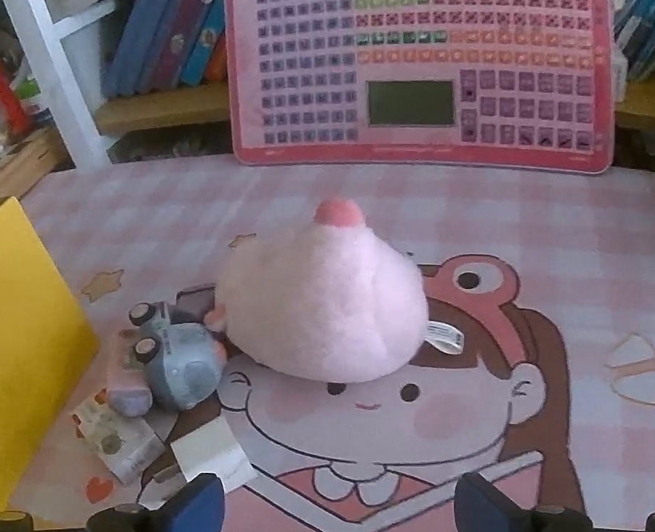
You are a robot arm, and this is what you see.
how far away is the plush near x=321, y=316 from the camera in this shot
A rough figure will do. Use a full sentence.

Looking through the camera, the plush near x=321, y=316 is about 0.22m away.

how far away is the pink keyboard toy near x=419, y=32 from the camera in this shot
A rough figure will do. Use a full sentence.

Looking through the camera, the pink keyboard toy near x=419, y=32 is about 0.39m away.

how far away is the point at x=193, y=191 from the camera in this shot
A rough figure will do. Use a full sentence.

Looking through the camera, the point at x=193, y=191 is about 0.46m away.

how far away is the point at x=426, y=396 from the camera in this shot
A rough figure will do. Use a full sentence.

Looking through the camera, the point at x=426, y=396 is about 0.25m away.

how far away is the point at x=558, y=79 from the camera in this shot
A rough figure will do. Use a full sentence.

Looking through the camera, the point at x=558, y=79 is about 0.37m away.

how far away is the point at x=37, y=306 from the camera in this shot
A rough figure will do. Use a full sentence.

Looking through the camera, the point at x=37, y=306 is about 0.27m away.

